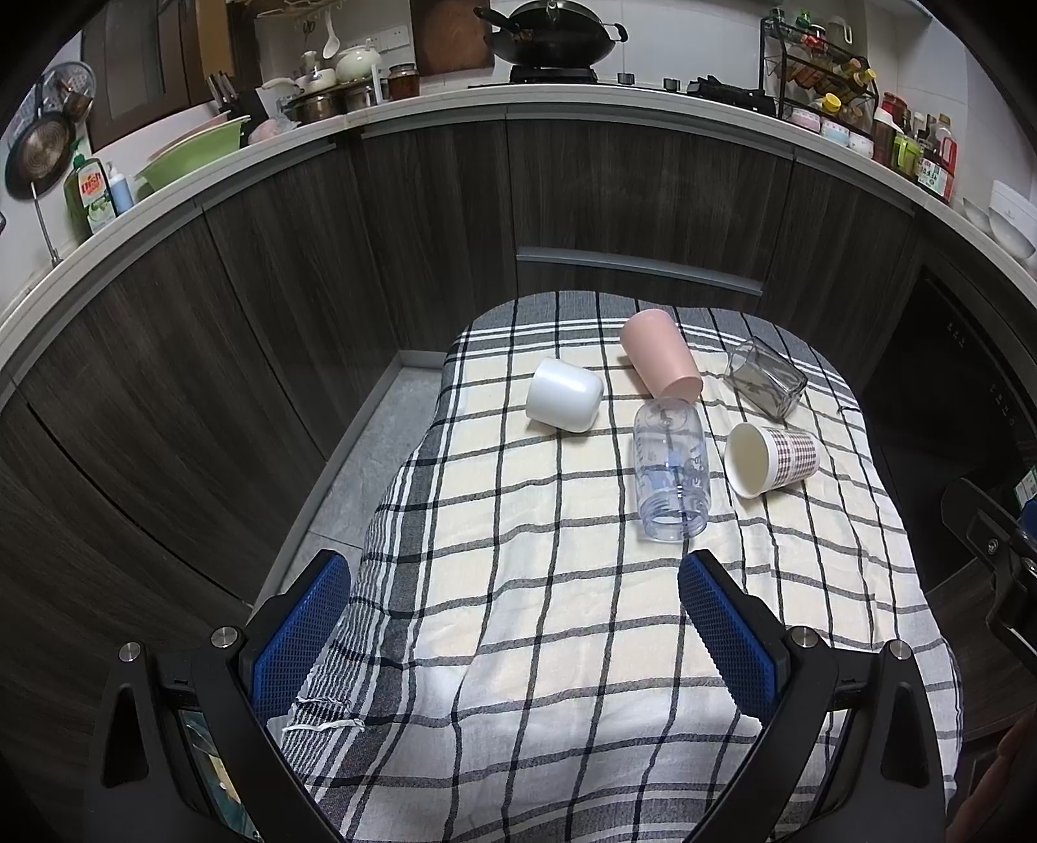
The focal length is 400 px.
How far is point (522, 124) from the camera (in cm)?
60.3
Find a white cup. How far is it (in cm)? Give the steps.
Pixel: (563, 396)
Edges: (530, 384), (598, 406)
Span in pixels = sqrt((598 - 530)**2 + (406 - 384)**2) = 71 px
Physical span ~ 6.7 cm
Depth = focal length * physical span / span in pixels = 400 * 6.7 / 71 = 37.7 cm
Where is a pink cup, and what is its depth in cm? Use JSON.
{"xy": [653, 344], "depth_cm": 41.2}
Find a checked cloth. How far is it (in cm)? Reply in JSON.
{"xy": [512, 674], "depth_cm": 25.8}
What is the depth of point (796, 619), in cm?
25.7
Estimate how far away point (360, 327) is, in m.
0.937
